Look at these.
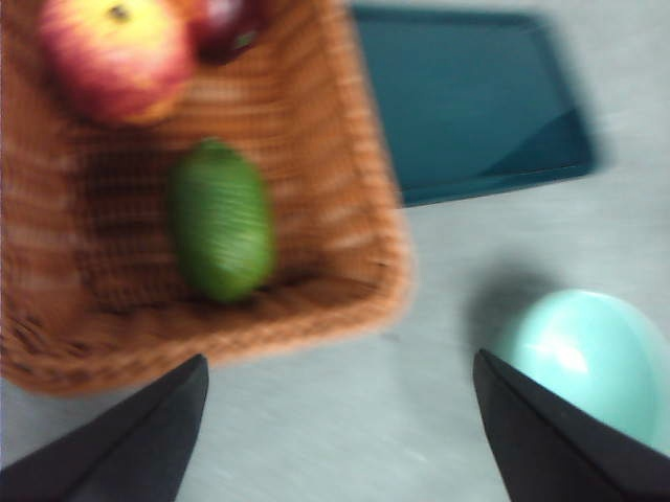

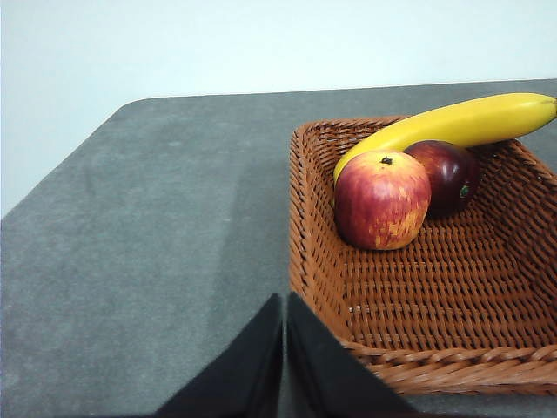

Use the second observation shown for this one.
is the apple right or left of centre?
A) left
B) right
B) right
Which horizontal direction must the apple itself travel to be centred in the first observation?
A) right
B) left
A) right
